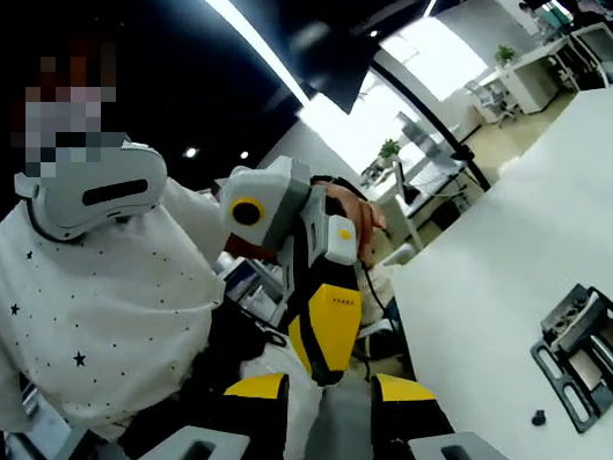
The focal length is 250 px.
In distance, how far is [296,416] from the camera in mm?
204

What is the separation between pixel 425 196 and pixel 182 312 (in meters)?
0.74

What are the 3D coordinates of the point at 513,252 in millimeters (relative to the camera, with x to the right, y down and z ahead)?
(404, 29, 355)

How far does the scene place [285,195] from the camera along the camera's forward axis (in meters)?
0.19

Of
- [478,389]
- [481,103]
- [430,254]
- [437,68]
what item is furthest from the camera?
[437,68]

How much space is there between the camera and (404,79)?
3547mm

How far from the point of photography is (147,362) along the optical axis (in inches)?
6.15

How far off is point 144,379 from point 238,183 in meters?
0.18

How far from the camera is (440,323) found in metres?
0.40

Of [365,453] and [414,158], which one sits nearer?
[365,453]

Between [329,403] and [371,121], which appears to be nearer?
[329,403]

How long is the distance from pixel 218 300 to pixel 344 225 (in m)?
0.20

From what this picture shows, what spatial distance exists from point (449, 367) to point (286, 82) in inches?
147.73

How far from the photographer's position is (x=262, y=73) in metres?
3.02

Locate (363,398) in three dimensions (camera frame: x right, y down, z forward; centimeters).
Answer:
(8.0, 24.0, 28.7)

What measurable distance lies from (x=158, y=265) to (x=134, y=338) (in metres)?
0.09

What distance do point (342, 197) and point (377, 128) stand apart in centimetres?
432.7

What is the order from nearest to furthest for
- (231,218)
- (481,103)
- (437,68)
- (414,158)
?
(231,218) → (414,158) → (481,103) → (437,68)

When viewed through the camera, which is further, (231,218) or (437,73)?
(437,73)

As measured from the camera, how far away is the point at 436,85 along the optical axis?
337.9 cm

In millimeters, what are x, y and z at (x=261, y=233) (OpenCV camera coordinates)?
(-39, 3, 211)

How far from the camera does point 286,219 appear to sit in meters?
0.20

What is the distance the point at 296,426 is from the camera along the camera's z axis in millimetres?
196
